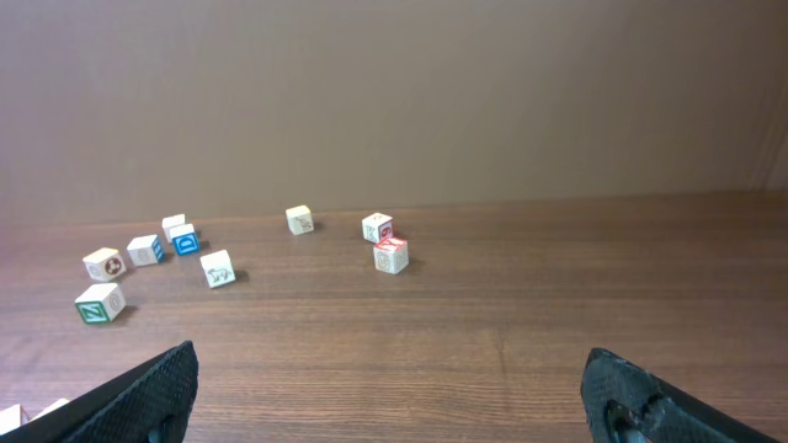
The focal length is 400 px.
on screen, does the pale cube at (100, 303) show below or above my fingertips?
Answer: above
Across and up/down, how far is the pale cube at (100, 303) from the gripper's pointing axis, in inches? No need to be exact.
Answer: left 12 inches, then down 7 inches
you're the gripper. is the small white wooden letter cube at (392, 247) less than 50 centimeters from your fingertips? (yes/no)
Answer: yes
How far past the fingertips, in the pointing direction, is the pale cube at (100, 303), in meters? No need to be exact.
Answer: 0.27 meters
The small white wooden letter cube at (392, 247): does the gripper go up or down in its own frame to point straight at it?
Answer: down
